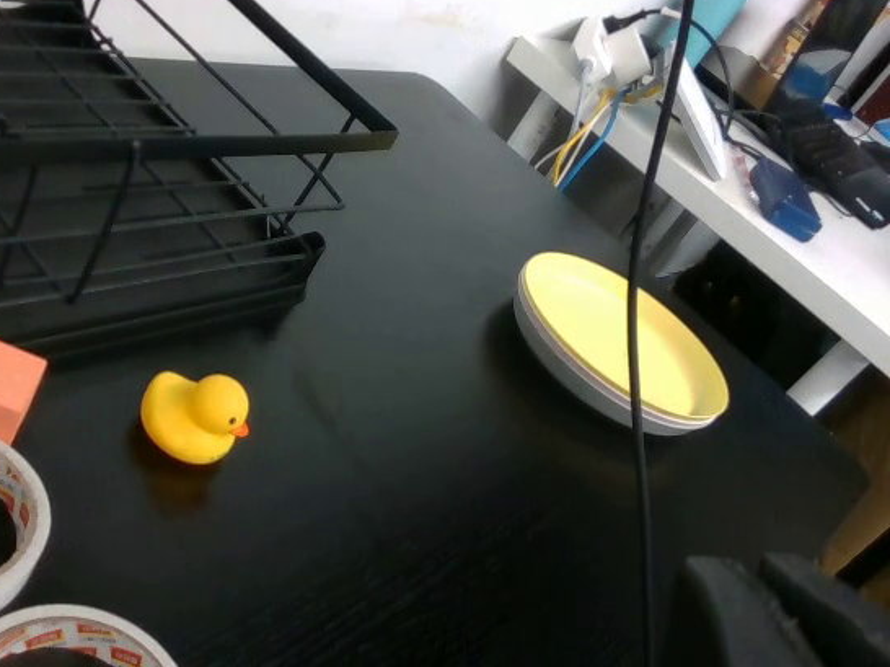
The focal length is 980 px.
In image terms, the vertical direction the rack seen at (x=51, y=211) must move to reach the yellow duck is down.
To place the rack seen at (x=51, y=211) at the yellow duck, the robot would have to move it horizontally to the right in the image.
